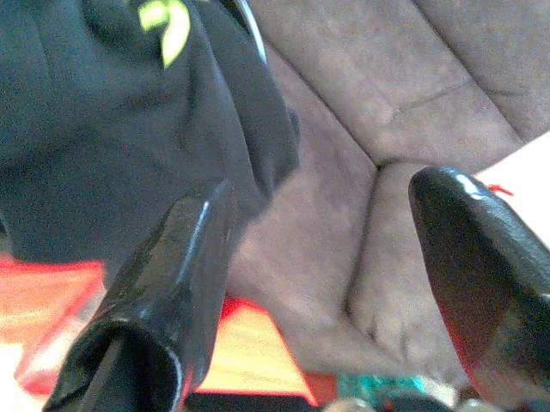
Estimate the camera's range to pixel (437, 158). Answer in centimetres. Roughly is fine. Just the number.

89

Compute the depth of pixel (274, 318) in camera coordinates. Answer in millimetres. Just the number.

659

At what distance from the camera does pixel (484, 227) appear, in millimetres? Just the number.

67

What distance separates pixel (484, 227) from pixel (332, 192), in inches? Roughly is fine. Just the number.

26

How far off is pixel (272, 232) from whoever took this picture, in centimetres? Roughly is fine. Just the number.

62

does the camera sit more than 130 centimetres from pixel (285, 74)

no

